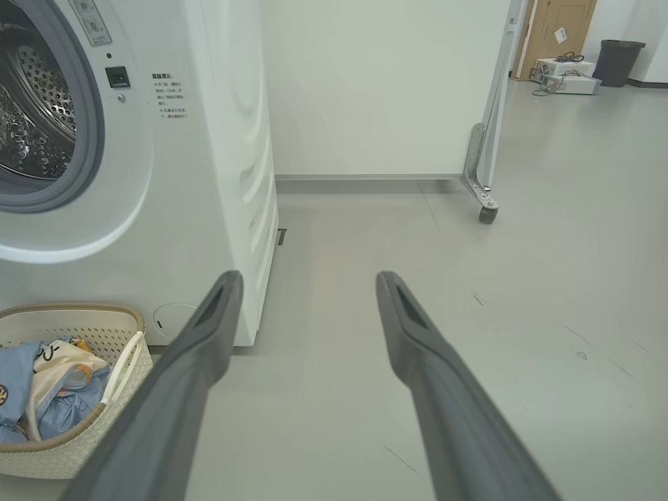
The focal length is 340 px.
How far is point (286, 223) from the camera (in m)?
1.016
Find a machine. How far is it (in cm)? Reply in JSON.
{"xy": [108, 140], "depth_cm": 41.5}
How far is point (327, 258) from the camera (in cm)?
87.0
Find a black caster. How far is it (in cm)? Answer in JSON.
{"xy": [488, 213], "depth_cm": 93.9}
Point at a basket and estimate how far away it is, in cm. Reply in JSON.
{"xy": [108, 324], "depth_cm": 55.6}
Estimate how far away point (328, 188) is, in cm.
119.2
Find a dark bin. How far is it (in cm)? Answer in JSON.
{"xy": [618, 53], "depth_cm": 210.2}
